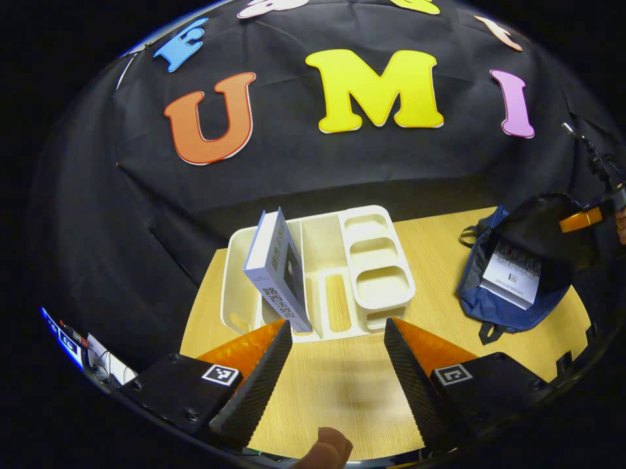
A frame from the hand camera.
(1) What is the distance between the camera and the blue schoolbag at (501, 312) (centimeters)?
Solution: Roughly 25.9 cm.
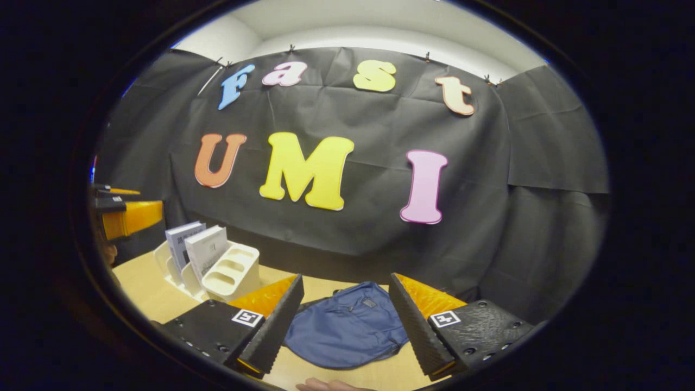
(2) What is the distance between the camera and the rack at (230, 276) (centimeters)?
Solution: Roughly 36.4 cm.
